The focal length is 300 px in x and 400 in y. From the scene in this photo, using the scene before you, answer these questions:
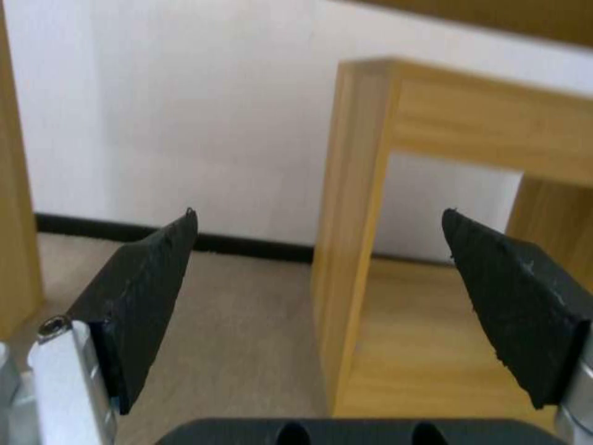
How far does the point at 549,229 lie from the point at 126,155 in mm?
1110

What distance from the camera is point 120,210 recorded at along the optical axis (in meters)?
0.906

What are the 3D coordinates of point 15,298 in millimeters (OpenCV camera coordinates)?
(-569, 116, 601)

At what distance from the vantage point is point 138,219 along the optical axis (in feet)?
3.005

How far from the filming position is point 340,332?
0.502 m

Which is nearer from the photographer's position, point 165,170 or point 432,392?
point 432,392

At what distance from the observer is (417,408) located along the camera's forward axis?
51.1cm

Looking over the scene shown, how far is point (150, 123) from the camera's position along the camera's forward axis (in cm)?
84.4

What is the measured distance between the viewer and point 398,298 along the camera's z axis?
69.9cm

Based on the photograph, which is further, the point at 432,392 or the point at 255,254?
the point at 255,254

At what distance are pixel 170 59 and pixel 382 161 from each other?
0.670 m

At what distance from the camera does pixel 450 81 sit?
361mm

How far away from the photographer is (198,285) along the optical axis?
31.35 inches

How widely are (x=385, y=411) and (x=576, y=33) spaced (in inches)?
24.54

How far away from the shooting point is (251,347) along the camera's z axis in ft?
2.117

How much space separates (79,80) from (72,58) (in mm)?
41

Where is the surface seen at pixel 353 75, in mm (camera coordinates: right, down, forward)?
(101, -196, 534)

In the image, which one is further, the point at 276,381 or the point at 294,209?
the point at 294,209

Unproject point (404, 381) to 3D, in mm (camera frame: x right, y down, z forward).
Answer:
(182, 201, 501)

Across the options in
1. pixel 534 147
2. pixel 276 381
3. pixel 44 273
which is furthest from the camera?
pixel 44 273

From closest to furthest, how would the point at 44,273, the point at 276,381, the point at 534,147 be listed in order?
1. the point at 534,147
2. the point at 276,381
3. the point at 44,273

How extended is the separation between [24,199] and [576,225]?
1.155m

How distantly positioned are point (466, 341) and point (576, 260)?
277mm
